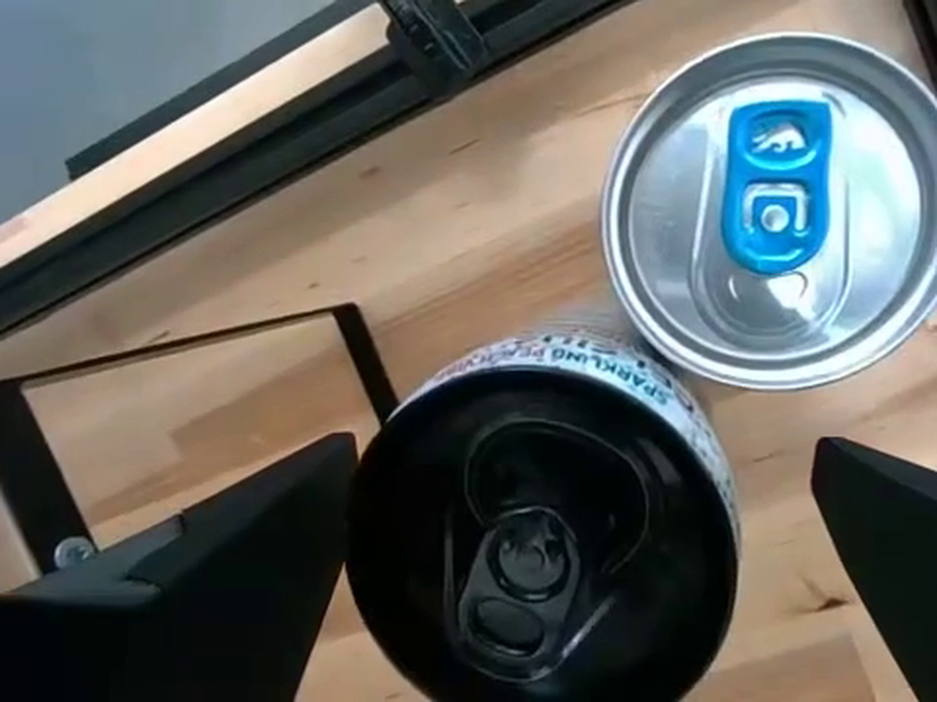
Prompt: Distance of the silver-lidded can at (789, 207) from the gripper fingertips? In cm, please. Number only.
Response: 5

